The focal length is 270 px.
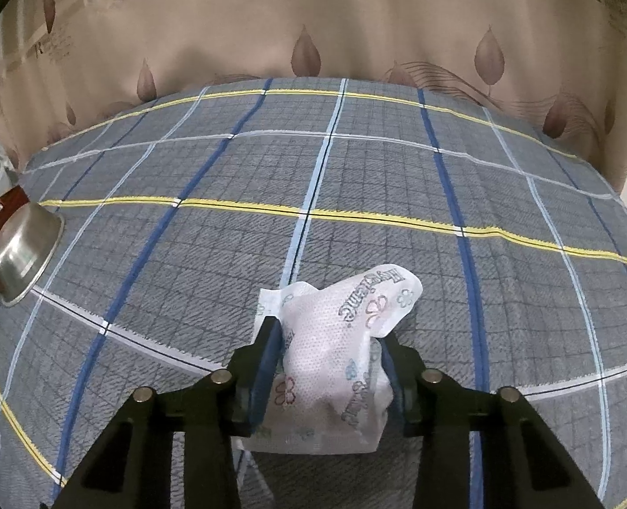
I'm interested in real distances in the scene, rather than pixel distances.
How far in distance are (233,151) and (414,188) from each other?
0.163 m

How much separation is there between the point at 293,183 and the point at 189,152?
0.429 feet

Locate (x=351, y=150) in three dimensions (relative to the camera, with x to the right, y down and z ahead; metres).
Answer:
(0.033, -0.091, 0.223)

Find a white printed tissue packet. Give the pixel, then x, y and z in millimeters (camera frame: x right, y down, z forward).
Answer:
(340,353), at (10, 38, 99)

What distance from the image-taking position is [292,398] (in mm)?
96

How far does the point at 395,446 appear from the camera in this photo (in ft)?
0.286

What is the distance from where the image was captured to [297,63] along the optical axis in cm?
31.6

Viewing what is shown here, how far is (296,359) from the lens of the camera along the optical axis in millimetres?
103

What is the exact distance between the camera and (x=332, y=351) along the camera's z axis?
0.330 ft

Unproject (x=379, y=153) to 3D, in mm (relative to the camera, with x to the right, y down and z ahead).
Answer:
(57, -88, 219)

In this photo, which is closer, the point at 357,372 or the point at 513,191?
the point at 357,372

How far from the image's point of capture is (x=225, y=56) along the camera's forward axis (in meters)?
0.310

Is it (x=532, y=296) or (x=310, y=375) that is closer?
(x=310, y=375)

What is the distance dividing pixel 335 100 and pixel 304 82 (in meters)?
0.068

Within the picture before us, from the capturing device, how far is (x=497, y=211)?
6.85 inches

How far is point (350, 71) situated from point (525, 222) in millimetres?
296

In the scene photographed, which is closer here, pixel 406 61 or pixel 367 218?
pixel 367 218

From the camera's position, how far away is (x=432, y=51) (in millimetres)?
268
